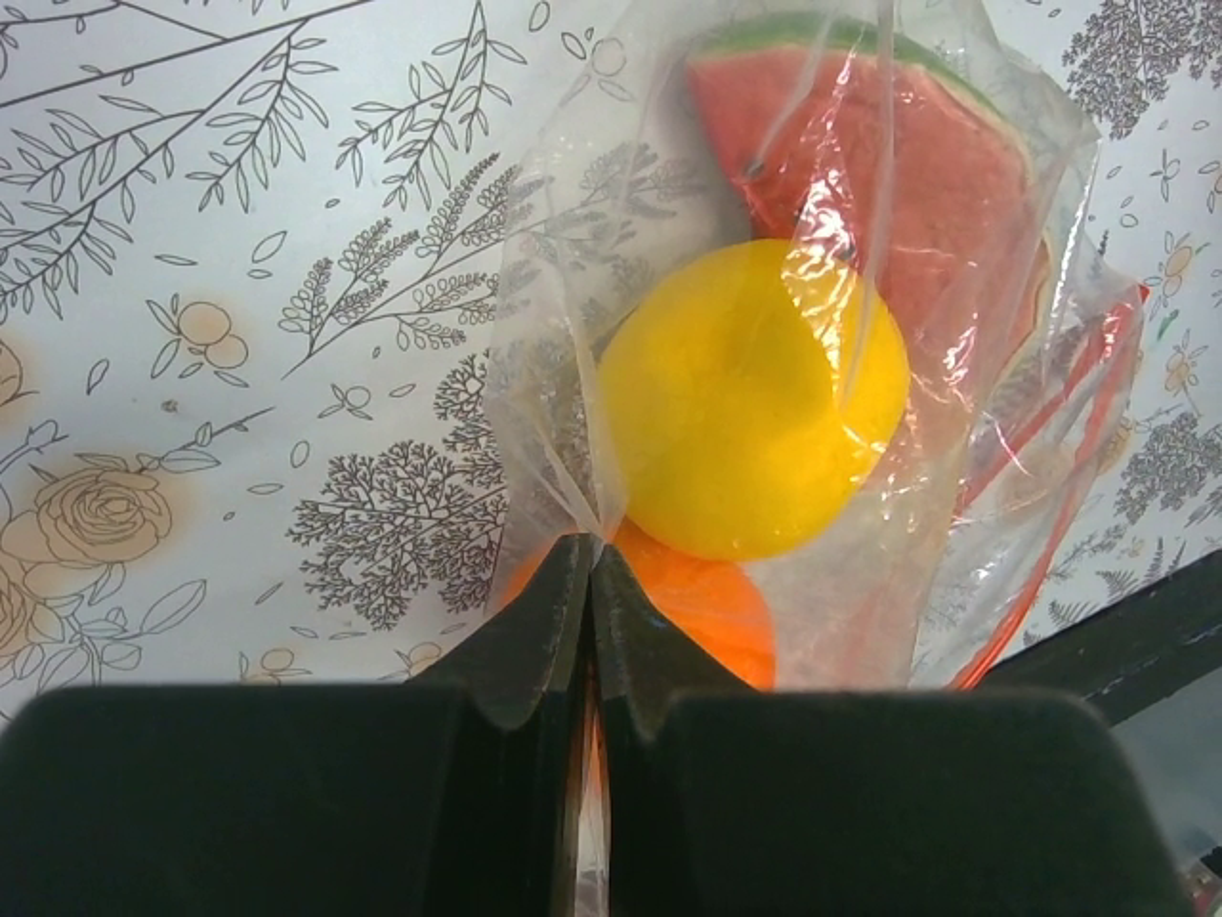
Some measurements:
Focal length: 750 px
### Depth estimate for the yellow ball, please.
0.162 m

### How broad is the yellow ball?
0.070 m

